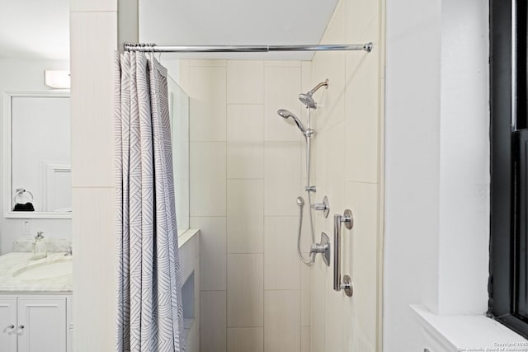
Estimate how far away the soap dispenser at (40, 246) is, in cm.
226.0
